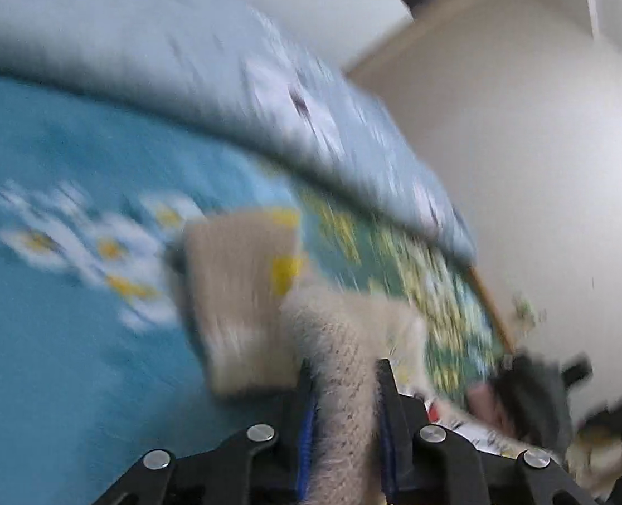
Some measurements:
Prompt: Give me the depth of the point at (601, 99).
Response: Roughly 1630 mm.

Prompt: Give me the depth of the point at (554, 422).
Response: Roughly 367 mm.

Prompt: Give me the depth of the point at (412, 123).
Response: Roughly 2768 mm.

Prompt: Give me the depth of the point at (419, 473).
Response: Roughly 62 mm.

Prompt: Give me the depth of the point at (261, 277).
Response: Roughly 225 mm.

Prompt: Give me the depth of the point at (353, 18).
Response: Roughly 1510 mm.

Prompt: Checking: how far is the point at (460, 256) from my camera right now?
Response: Close to 975 mm.

